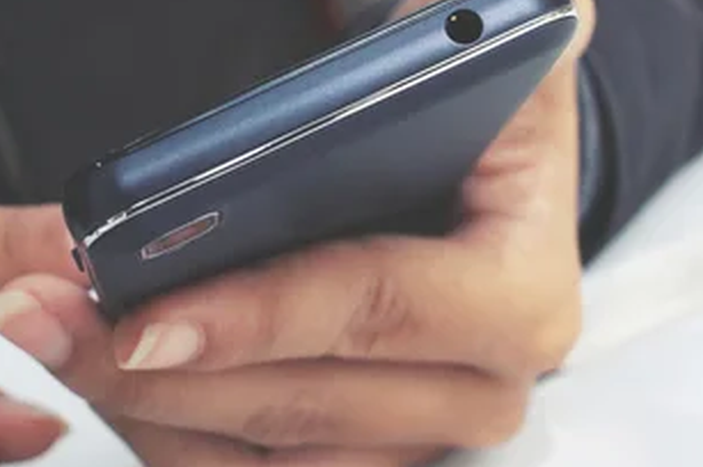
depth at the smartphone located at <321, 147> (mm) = 250
